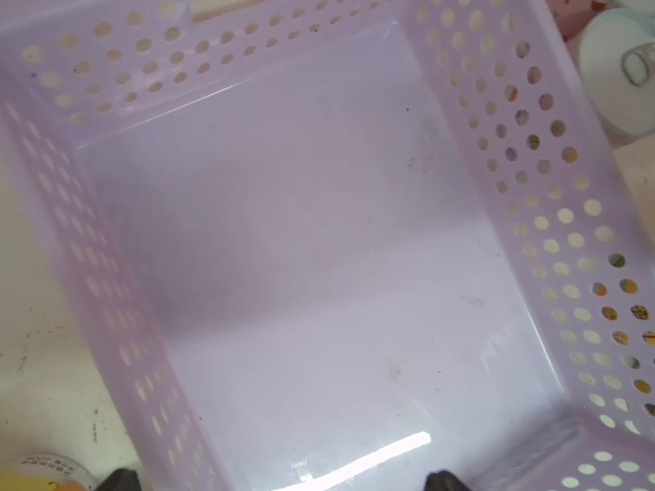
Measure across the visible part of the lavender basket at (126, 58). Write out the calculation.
Actual size ≈ 25.4 cm
Opposite edges: (116, 405), (619, 171)
Size in pixels = √((619 − 116)² + (405 − 171)²) = 555 px
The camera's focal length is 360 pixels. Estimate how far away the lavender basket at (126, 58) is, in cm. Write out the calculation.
Depth = focal length × actual size / size in pixels = 360 × 25.4 / 555 = 16.5 cm
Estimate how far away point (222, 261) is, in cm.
22.3
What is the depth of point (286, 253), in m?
0.230
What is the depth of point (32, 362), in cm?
20.1
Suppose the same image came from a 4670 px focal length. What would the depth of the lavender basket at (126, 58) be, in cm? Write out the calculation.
Depth = focal length × actual size / size in pixels = 4670 × 25.4 / 555 = 213.7 cm
